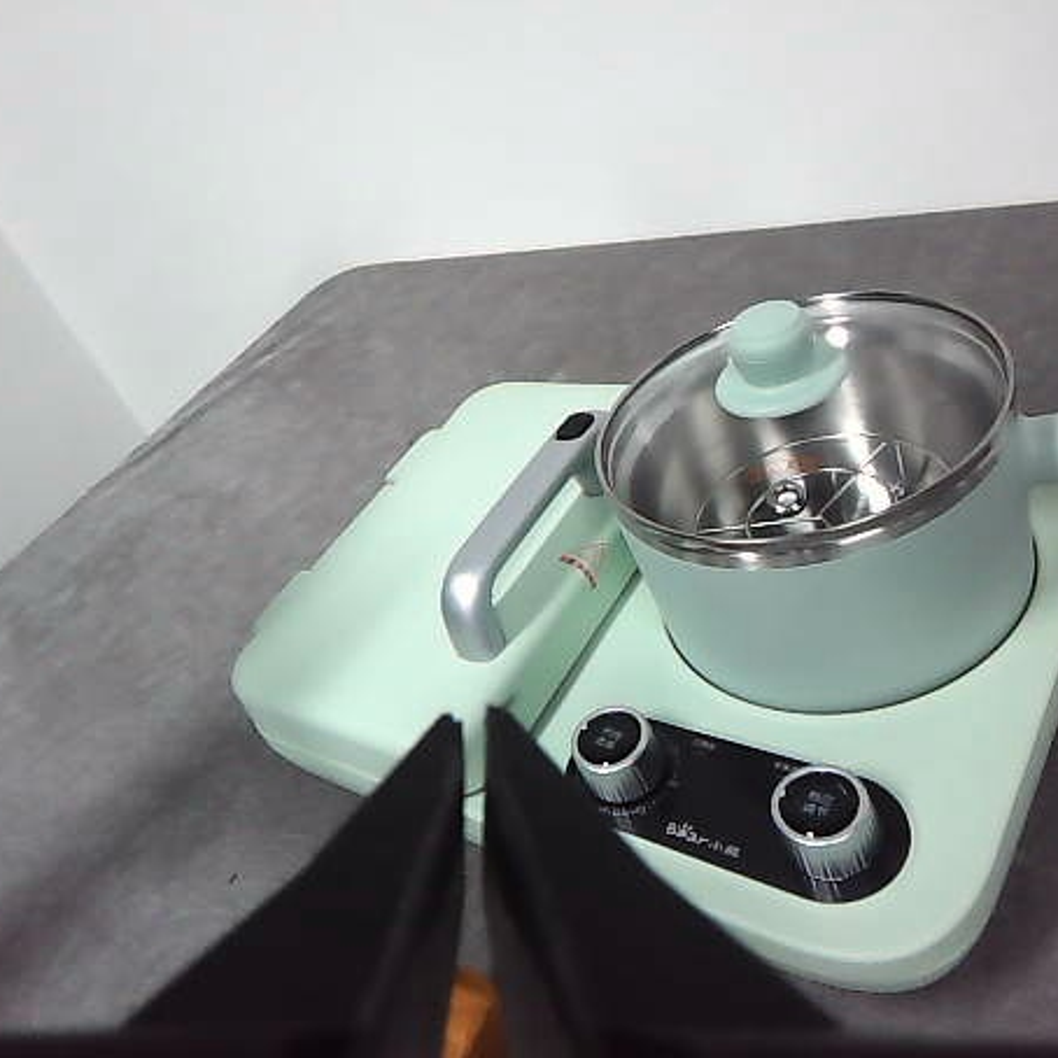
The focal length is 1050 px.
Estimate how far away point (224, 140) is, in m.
1.127
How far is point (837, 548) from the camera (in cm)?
35.5
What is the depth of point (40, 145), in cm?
134.8
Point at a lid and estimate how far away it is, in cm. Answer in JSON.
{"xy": [826, 422], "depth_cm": 40.5}
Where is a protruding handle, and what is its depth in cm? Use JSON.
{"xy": [467, 609], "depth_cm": 44.9}
